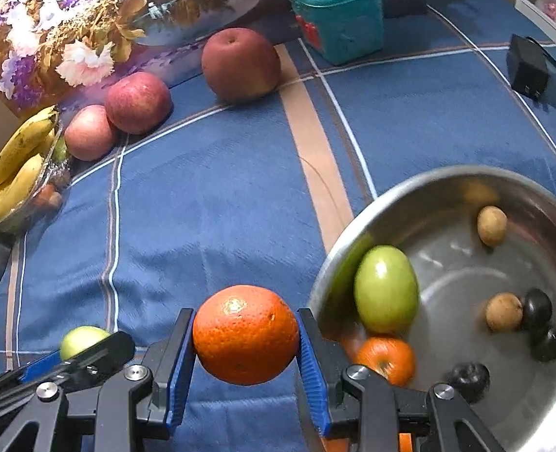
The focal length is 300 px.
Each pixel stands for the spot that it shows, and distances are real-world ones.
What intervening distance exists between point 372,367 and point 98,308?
24.0 cm

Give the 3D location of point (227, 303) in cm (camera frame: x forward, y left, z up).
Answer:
(10.3, 1.8, -2.7)

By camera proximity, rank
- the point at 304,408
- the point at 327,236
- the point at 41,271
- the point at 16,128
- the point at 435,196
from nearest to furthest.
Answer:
the point at 304,408, the point at 435,196, the point at 327,236, the point at 41,271, the point at 16,128

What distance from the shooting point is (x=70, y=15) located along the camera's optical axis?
218 mm

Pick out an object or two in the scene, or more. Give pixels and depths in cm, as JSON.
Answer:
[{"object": "blue plaid cloth", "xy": [224, 208], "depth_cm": 23.7}, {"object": "teal box", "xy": [338, 19], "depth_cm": 22.4}]

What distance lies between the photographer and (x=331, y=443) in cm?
13.4

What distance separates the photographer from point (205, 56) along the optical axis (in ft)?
0.800

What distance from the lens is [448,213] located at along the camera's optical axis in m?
0.181

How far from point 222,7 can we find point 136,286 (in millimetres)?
307

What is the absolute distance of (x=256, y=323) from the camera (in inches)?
3.86

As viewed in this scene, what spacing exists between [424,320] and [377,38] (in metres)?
0.264

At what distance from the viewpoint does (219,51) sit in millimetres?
235

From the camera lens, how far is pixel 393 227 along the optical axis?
0.180 meters

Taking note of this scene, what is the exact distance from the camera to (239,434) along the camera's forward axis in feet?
0.551

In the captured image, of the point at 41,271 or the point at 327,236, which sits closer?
the point at 327,236

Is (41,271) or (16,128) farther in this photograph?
(16,128)

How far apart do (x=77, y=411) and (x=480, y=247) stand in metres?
0.233

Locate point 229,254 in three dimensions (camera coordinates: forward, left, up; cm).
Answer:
(22.0, 3.6, -2.1)
